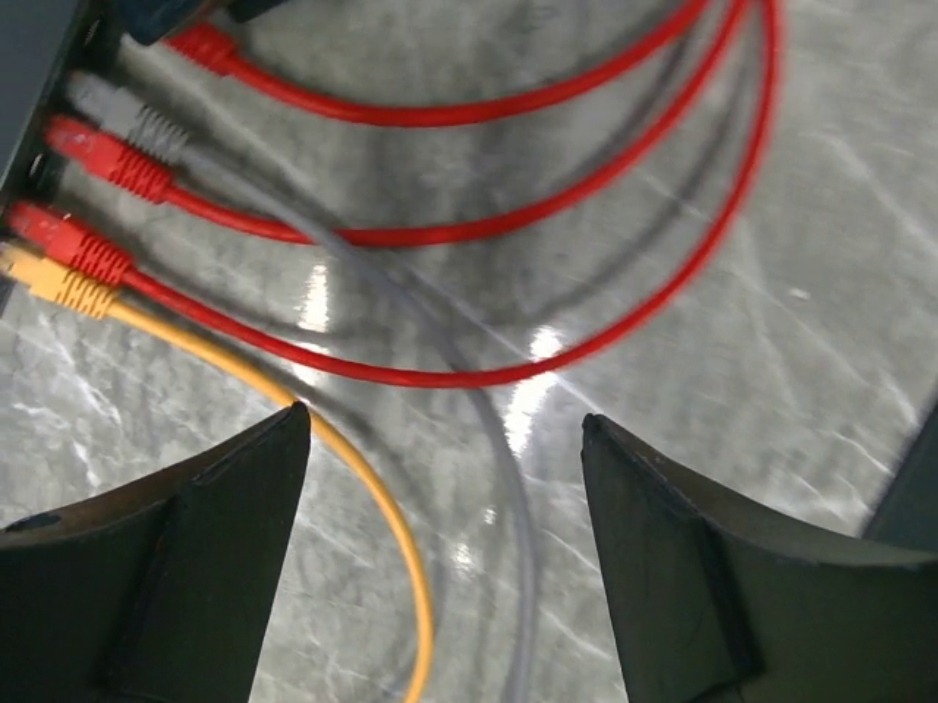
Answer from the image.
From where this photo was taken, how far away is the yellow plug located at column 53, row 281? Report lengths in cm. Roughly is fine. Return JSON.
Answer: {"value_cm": 18}
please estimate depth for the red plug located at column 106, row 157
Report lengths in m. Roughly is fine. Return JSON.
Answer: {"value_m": 0.17}
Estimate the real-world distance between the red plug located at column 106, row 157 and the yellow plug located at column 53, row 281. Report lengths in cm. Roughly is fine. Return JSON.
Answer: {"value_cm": 4}
